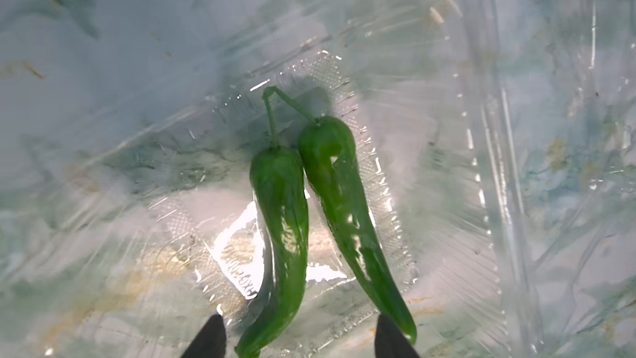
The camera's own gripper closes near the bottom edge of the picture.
Operator: For a student exercise: find the displacement, in the gripper frame, from the fingertips to the small green pepper seen at (326,144). [metres] Count right and up and forward as positive.
Robot: 0.014, 0.037, 0.052
